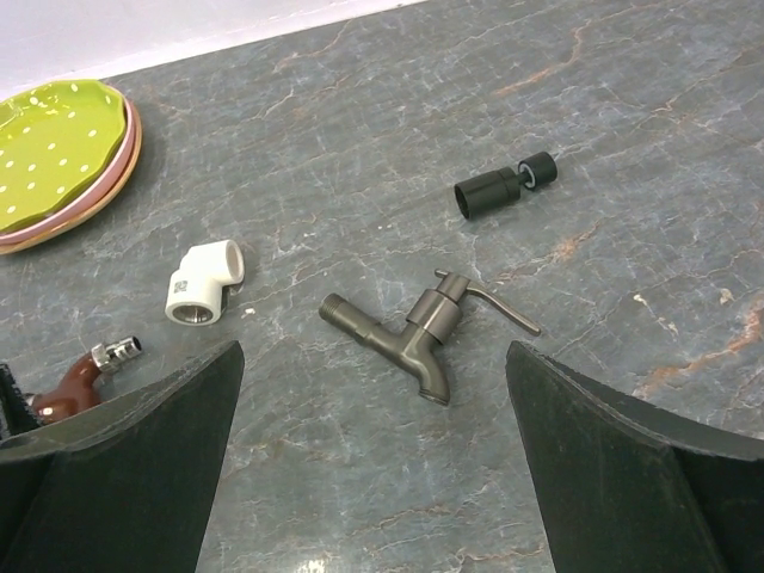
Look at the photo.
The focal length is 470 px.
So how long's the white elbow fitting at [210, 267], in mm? 70
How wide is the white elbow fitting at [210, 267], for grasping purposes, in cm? 3
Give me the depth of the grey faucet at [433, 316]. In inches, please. 11
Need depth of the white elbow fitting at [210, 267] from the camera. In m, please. 0.34
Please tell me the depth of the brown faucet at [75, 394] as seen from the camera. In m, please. 0.31
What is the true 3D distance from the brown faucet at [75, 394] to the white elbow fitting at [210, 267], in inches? 5
